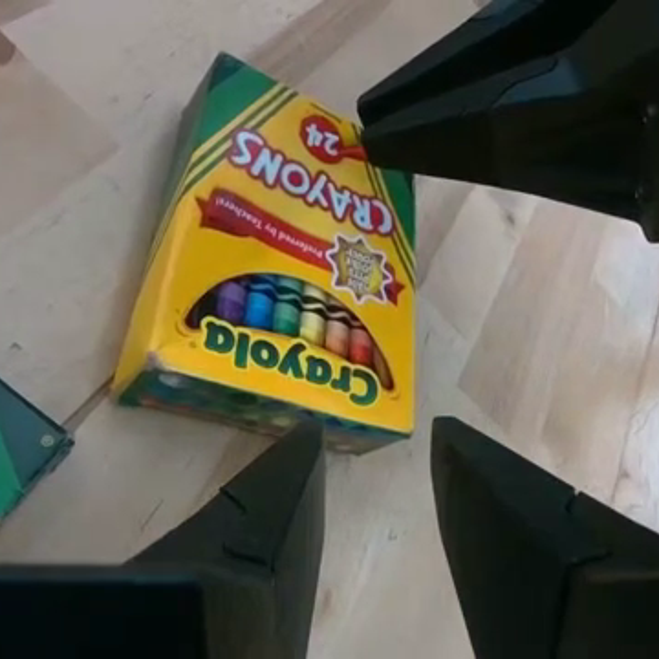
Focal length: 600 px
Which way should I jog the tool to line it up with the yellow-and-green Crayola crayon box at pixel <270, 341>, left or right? Left.
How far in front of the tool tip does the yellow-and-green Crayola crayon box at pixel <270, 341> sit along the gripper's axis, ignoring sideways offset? 0.039 m.
